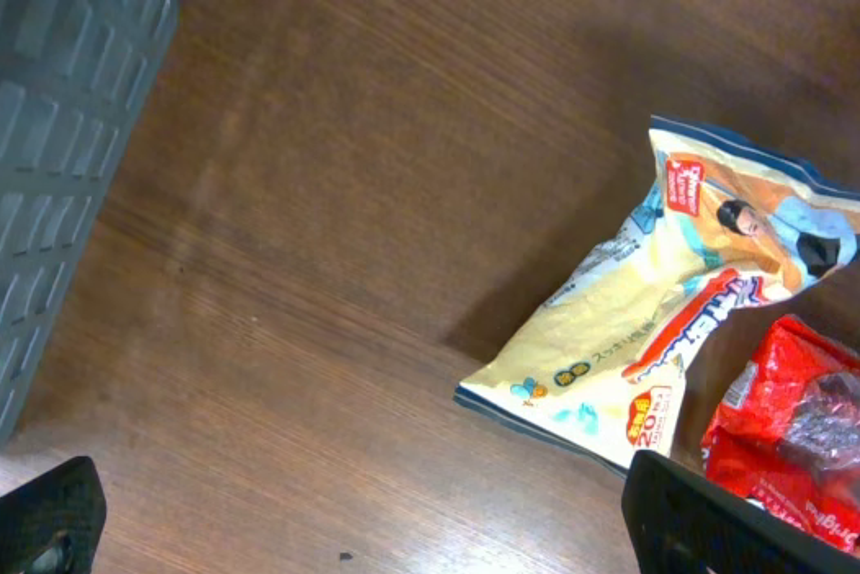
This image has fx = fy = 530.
Of the two sideways gaps around the yellow snack bag at column 743, row 229, is the gap to the left border the smaller one? no
Which half, bottom or top, does the yellow snack bag at column 743, row 229 occupy after the frame is given a three-quarter turn anticlockwise? bottom
